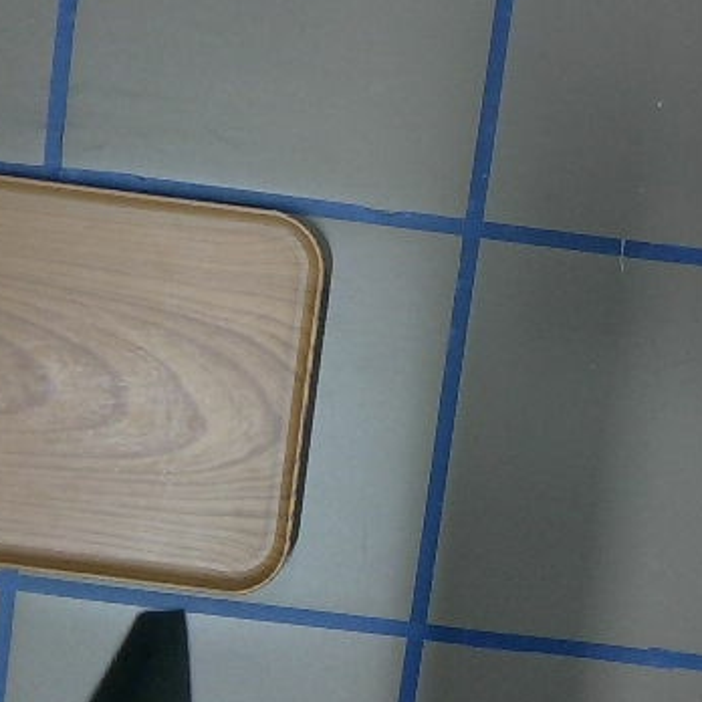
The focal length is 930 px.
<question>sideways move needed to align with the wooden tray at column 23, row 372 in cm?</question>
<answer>left: 23</answer>
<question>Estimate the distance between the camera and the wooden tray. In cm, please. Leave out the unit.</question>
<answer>54</answer>
